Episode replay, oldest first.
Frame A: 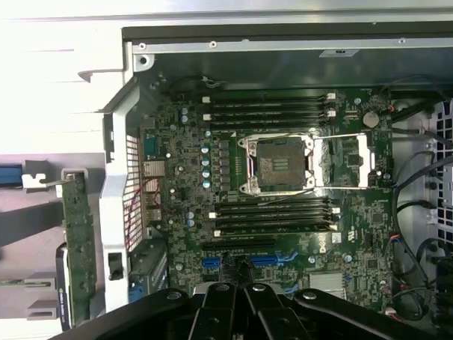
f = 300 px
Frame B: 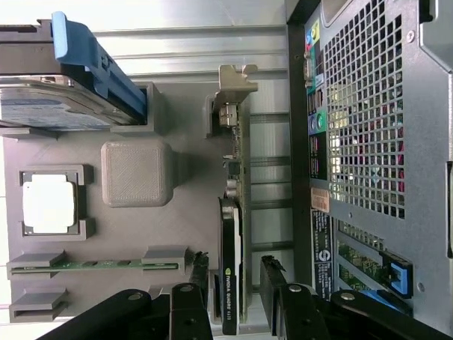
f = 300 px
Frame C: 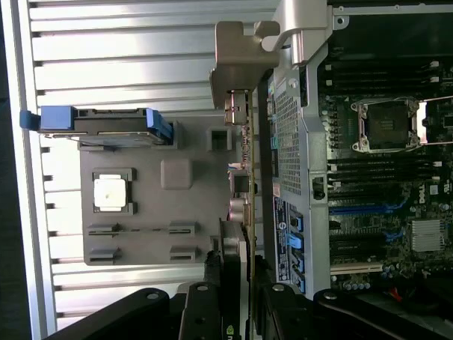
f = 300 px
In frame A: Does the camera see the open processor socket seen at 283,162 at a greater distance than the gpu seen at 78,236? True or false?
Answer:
True
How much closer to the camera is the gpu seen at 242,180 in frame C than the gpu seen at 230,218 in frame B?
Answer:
4.2 cm
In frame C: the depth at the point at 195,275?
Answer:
42.4 cm
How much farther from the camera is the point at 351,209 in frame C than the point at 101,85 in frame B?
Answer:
27.4 cm
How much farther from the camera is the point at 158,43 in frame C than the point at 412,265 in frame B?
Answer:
28.9 cm
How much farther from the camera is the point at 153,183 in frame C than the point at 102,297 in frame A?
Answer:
5.8 cm
